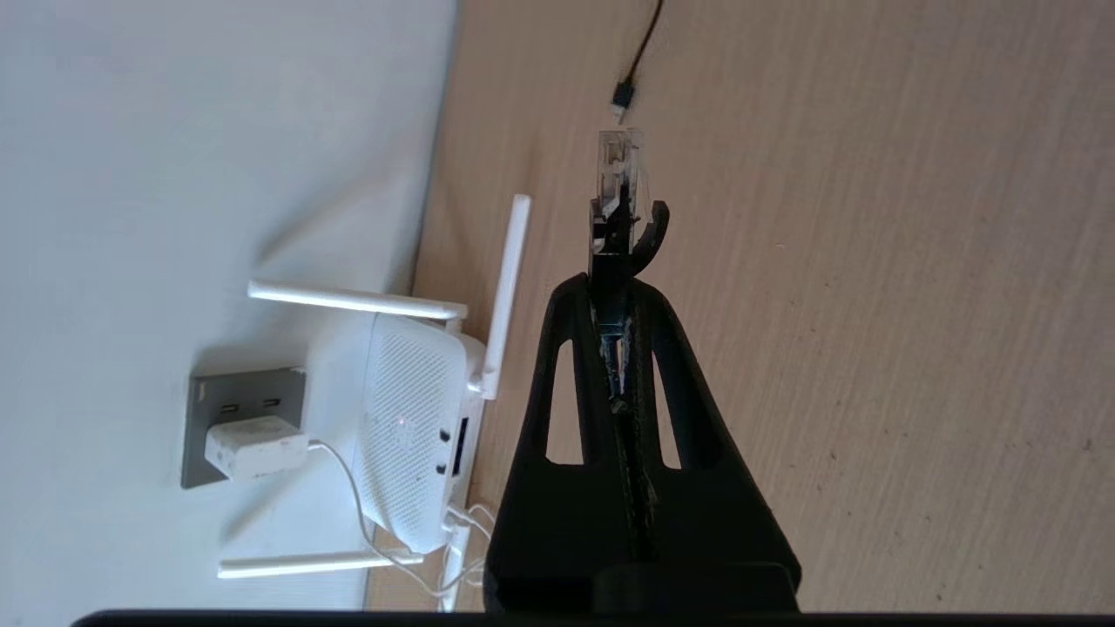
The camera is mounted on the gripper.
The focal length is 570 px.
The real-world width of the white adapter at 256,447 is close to 4.5cm.
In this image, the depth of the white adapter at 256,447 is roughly 41.8cm.
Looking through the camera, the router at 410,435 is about 54.4cm away.
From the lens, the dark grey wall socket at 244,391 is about 43.1cm away.
